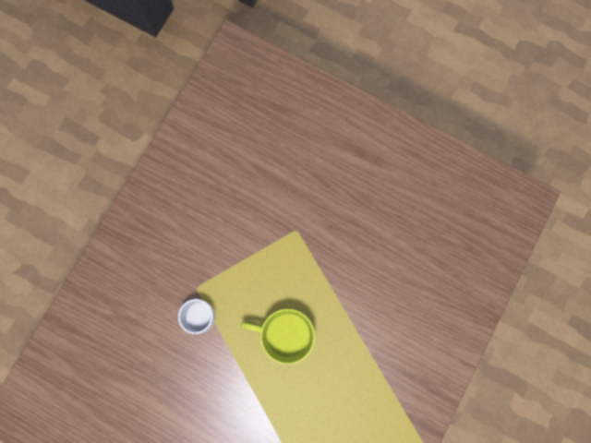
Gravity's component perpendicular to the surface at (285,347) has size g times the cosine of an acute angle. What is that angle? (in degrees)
0

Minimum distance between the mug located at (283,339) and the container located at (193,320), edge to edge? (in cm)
5.2

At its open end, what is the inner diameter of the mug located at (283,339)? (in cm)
9.1

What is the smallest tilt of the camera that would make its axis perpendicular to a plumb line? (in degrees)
80

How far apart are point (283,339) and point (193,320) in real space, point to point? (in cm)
17.5

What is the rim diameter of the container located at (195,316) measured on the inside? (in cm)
5.7

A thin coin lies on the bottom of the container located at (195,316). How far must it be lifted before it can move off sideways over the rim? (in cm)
6.2

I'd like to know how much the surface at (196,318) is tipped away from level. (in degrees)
0

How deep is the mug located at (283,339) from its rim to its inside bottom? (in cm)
8.4

